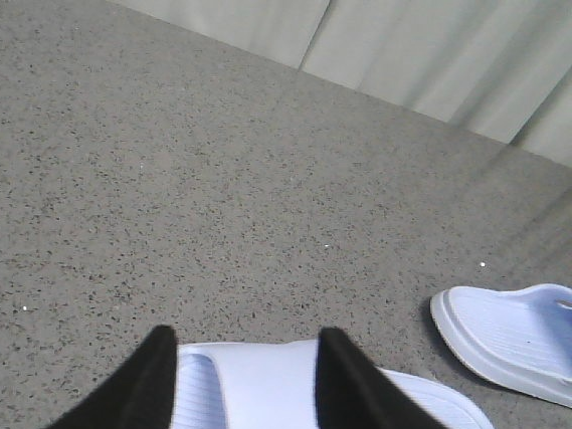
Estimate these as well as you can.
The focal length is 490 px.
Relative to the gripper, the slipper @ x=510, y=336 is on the right.
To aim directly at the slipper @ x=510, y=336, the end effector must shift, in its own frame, down.
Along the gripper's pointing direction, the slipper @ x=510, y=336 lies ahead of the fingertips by 22.6 centimeters.
